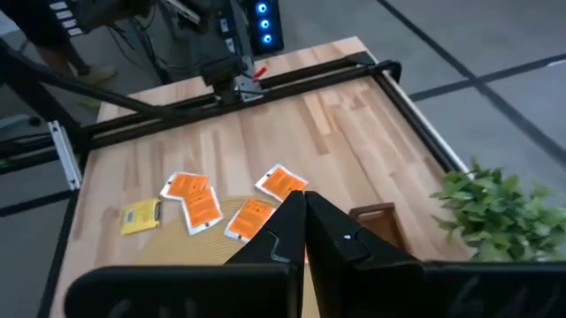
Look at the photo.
Prompt: Now determine: pixel (554, 33) or pixel (516, 155), which is farther from the camera?
Response: pixel (554, 33)

Prompt: Pixel (544, 109) or pixel (376, 167): which one is farther away from the camera?
Response: pixel (544, 109)

Prompt: Can you estimate how far pixel (470, 111) is from pixel (516, 155)? Roughly is fine.
Response: 0.4 m

Prompt: From the camera, how far is pixel (39, 193)? Roughly is fine.
Response: 1.7 m

Prompt: how far away is pixel (544, 109) from pixel (39, 193)
Roughly is fine.
Response: 3.1 m

Prompt: In terms of distance to the camera, which is greater: pixel (116, 262) or pixel (470, 111)?
Response: pixel (470, 111)

